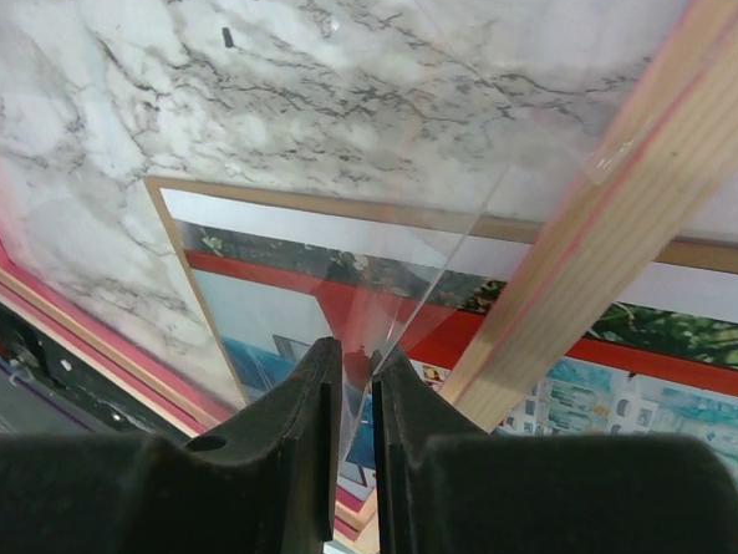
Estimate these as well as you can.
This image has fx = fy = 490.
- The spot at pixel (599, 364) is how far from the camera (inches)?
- around 5.7in
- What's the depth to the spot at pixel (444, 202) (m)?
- around 0.142m
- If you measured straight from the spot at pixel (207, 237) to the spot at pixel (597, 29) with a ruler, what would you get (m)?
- around 0.155m
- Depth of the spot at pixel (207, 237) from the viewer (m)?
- around 0.200m
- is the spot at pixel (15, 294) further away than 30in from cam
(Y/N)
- N
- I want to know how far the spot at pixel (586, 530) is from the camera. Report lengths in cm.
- around 2.9cm
